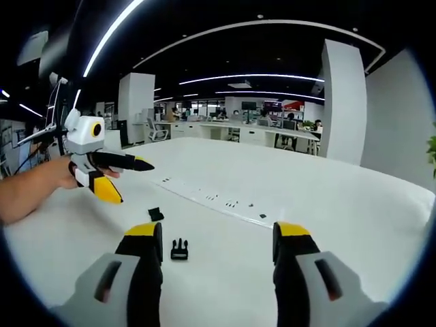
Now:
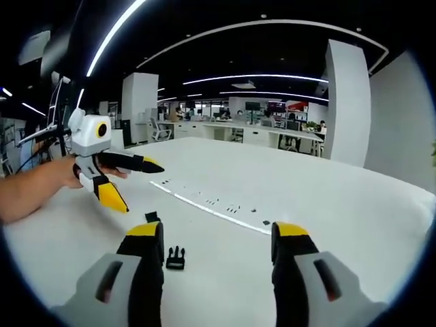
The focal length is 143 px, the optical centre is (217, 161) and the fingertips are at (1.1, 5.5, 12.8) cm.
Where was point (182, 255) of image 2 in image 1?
[185, 247]
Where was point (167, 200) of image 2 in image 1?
[168, 197]
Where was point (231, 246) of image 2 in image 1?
[231, 238]
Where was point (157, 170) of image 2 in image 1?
[147, 168]
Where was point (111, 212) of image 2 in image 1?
[108, 211]
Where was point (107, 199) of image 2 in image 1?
[104, 192]
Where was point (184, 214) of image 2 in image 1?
[185, 209]
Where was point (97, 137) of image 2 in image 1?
[92, 137]
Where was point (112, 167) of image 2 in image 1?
[105, 167]
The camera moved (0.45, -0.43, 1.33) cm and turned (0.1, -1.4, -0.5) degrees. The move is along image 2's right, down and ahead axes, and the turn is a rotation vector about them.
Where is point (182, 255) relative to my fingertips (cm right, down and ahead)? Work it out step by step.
Same point in image 1: (185, 247)
Lens distortion: too large to triangulate
Depth by eye ≈ 13.9 cm
Right of the camera ≈ -4.2 cm
Down from the camera ≈ 11.1 cm
From the fingertips = (right, down, depth) - fingertips = (-4.2, 11.1, 13.9) - (1.1, 5.5, 12.8) = (-5.3, 5.6, 1.1) cm
Between the fingers? no
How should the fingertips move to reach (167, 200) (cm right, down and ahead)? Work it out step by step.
Same point in image 1: (168, 197)
Lens distortion: small
Without the rotation = (168, 197) rotated by (-0.1, 1.4, 0.5) degrees = (172, 197)
Parallax in x = 172 - 167 = 5 px, too small to triangulate
Depth by eye ≈ 26.2 cm
Right of the camera ≈ -10.0 cm
Down from the camera ≈ 7.6 cm
From the fingertips = (right, down, depth) - fingertips = (-10.0, 7.6, 26.2) - (1.1, 5.5, 12.8) = (-11.1, 2.1, 13.4) cm
Between the fingers? no
